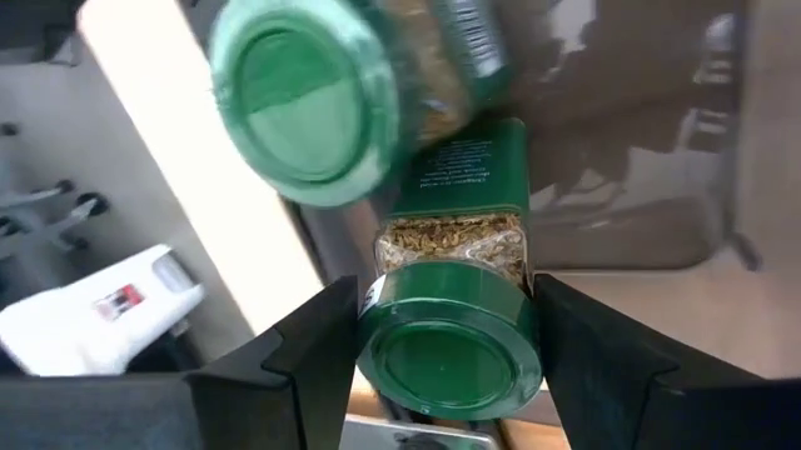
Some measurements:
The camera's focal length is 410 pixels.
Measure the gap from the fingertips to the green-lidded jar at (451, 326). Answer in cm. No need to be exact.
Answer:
3 cm
